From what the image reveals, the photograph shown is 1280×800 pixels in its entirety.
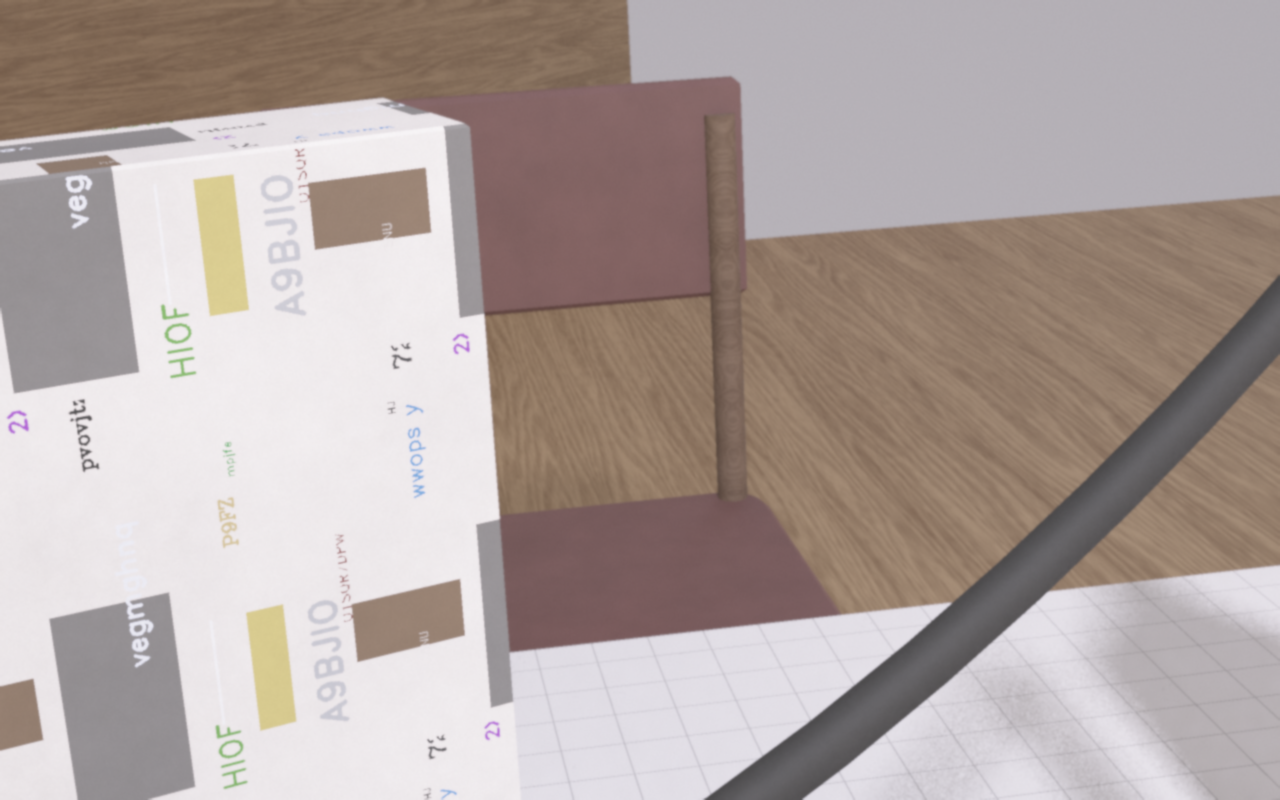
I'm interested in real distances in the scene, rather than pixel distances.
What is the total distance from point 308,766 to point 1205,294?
13.004ft

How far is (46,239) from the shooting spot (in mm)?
362

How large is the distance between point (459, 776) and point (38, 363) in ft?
0.465

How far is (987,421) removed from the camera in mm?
3349

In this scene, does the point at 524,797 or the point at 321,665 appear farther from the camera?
the point at 524,797

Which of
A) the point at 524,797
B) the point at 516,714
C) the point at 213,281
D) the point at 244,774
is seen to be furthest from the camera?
the point at 516,714

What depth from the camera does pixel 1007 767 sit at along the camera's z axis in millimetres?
698

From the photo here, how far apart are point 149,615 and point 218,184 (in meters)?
0.093

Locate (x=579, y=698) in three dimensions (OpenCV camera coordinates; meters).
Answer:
(-0.025, 0.125, 0.771)

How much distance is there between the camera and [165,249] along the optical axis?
0.374 metres

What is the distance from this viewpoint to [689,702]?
2.501ft

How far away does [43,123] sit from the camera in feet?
13.372

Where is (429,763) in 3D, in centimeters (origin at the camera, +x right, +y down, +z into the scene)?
(-4.9, 8.5, 43.2)

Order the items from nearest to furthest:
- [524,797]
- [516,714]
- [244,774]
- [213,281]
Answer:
[213,281]
[244,774]
[524,797]
[516,714]

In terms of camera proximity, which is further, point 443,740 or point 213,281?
point 443,740

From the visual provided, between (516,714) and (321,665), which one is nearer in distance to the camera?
(321,665)

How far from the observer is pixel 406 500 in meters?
0.412

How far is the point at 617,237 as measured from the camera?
5.370 feet

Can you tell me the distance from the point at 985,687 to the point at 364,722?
15.80 inches

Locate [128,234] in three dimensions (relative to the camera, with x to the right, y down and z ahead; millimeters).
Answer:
(-103, -33, 370)

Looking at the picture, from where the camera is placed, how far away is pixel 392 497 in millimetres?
411

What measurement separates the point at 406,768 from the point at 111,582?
86mm
